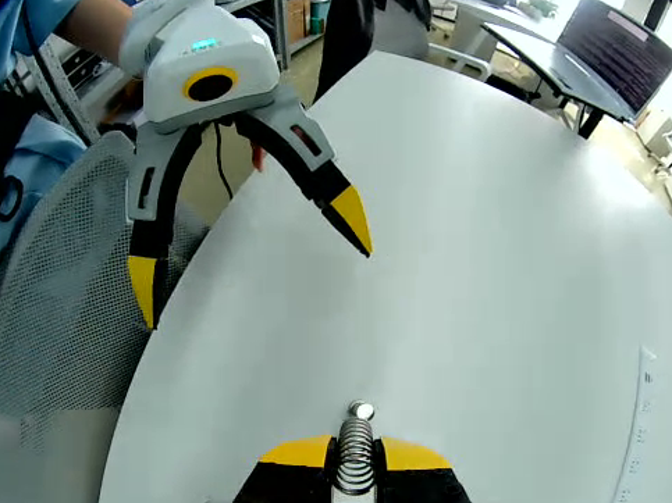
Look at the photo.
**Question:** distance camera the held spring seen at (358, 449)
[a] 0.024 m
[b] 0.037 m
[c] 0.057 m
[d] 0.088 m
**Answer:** [d]

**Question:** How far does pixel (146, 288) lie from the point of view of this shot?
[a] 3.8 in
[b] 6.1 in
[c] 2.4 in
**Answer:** [b]

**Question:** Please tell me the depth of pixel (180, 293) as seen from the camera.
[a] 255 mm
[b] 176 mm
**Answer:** [a]

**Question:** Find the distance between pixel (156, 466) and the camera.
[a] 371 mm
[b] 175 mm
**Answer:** [b]

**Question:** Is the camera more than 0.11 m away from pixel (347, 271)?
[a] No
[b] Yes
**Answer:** [b]

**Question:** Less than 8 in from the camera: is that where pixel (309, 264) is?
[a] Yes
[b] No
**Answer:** [b]

